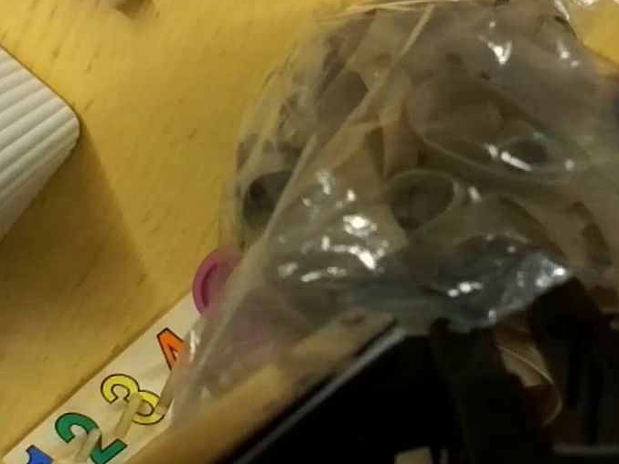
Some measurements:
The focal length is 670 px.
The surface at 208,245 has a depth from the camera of 37.5 centimetres.
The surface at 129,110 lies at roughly 34.7 centimetres from the camera.
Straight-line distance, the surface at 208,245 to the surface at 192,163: 4.7 centimetres.
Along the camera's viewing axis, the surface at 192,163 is 35.5 centimetres out.
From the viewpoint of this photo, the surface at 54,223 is 38.2 centimetres away.
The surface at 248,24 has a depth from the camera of 32.0 centimetres.
